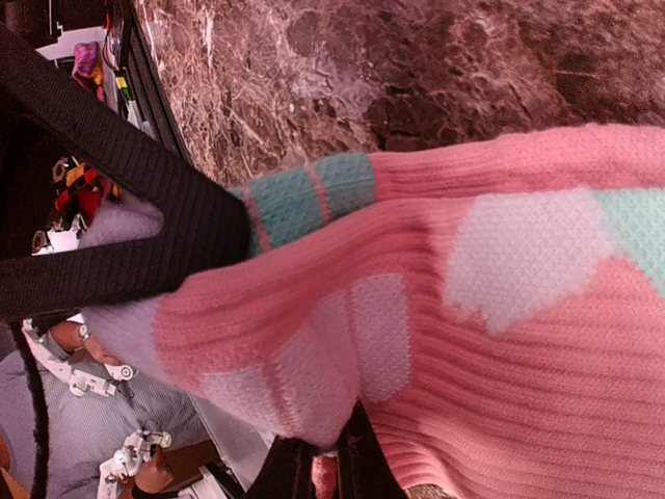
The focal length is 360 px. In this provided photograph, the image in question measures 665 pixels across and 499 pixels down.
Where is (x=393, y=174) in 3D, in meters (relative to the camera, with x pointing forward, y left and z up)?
(0.071, -0.014, 0.015)

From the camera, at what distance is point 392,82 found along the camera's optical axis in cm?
8.4

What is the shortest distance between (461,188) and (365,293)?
0.093 ft

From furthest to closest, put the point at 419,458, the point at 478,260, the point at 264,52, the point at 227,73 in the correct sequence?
the point at 227,73 > the point at 264,52 > the point at 419,458 > the point at 478,260

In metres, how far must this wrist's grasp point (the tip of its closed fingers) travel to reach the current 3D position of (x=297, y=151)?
0.093

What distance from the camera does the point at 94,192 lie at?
51.9cm

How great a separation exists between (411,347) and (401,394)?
0.048ft

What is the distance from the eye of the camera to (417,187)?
7.0 cm

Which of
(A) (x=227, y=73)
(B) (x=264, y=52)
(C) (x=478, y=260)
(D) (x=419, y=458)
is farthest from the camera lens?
(A) (x=227, y=73)

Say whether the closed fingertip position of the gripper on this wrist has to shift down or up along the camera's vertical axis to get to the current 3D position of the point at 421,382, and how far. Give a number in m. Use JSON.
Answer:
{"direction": "up", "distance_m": 0.021}

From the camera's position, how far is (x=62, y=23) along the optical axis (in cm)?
26.4

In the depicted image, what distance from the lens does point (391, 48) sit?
0.080 m

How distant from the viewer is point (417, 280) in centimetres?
7.0

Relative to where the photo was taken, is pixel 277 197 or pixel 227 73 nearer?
pixel 277 197

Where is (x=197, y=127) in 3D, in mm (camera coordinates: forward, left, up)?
(190, 72, 71)

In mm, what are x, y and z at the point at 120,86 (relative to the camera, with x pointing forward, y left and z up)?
(329, 229, 183)

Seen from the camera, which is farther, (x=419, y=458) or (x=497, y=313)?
(x=419, y=458)

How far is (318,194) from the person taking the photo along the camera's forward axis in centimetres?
7.0

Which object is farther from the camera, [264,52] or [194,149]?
[194,149]

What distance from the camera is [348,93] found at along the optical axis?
9.6 centimetres

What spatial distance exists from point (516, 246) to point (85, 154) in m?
0.077

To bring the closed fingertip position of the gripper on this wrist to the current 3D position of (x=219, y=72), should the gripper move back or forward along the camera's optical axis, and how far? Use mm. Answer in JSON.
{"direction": "forward", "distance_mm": 59}

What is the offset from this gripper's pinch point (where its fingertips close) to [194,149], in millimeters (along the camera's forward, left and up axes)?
(109, 79, 113)

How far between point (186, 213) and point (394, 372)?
5.7 centimetres

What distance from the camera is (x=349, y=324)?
7.1cm

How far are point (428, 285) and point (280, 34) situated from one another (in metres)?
0.100
